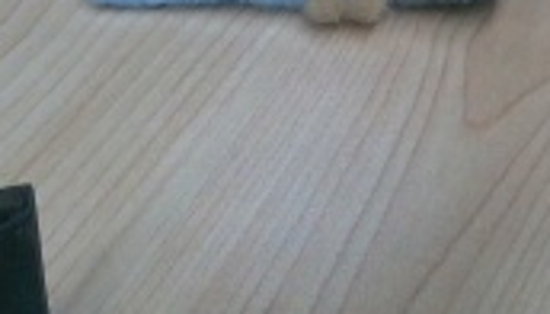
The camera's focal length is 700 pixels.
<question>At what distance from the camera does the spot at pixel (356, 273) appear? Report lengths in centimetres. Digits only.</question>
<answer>12.3</answer>
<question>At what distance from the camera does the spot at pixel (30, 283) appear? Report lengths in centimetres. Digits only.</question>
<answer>8.5</answer>
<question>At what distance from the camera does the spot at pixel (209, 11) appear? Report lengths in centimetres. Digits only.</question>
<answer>17.2</answer>
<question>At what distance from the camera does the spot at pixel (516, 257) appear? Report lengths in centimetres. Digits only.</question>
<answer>12.0</answer>
